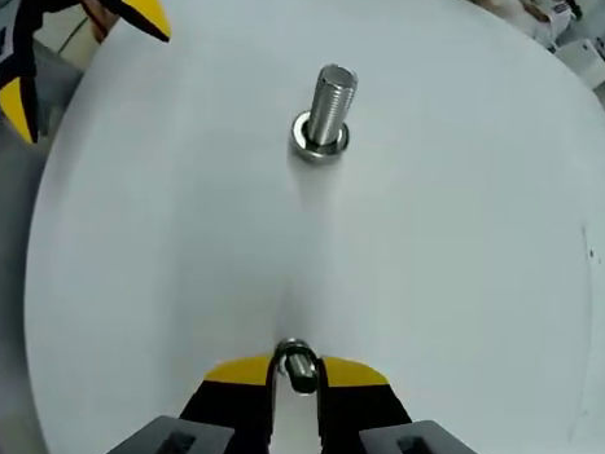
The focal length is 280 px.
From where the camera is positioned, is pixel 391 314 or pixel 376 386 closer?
pixel 376 386

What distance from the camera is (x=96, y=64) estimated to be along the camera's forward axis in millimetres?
189

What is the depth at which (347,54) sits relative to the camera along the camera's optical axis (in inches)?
8.33

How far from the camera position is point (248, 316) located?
5.82 inches

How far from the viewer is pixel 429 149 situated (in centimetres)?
19.3

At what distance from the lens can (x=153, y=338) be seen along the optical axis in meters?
0.137

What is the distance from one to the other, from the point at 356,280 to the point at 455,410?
129mm

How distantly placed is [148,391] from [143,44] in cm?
30.5

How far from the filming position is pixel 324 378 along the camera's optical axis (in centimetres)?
8.8

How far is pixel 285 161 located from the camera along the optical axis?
0.575 feet

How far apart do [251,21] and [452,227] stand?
0.261 metres

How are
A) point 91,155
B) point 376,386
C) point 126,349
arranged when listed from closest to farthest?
1. point 376,386
2. point 126,349
3. point 91,155

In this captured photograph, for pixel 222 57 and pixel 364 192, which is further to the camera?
pixel 222 57

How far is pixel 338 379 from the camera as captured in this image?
8.6cm

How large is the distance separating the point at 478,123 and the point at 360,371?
9.67 inches

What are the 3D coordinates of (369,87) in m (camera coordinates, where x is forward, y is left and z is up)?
(0.202, -0.057, 0.116)

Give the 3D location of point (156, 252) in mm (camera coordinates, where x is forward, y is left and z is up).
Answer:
(151, 89, -15)

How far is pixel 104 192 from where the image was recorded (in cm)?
15.6

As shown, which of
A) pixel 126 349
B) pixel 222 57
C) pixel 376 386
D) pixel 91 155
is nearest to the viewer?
pixel 376 386

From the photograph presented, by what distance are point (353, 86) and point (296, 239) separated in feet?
0.302

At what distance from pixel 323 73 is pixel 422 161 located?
0.361 ft

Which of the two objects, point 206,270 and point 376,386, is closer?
point 376,386

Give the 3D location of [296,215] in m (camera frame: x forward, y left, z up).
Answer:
(0.166, 0.004, 0.007)
